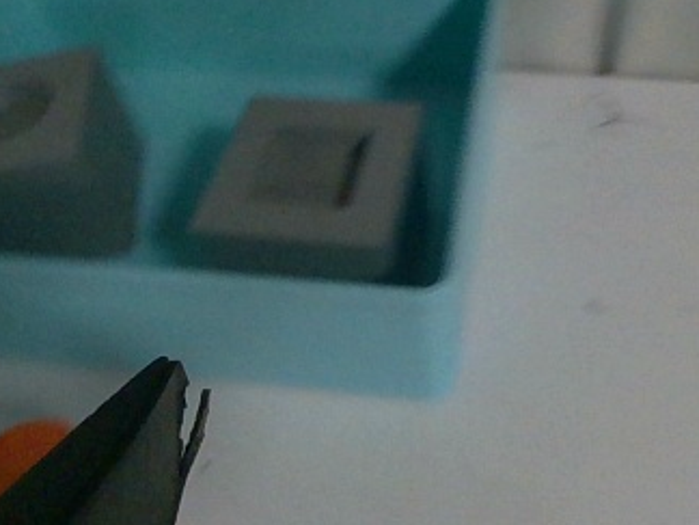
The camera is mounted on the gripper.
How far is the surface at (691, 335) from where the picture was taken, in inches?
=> approximately 16.0in
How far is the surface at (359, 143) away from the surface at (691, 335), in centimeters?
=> approximately 18.4cm
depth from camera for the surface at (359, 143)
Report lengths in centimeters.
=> approximately 40.3cm
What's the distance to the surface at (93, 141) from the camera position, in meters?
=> approximately 0.445m
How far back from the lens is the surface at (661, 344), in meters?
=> approximately 0.405m
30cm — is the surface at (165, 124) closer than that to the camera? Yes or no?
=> no
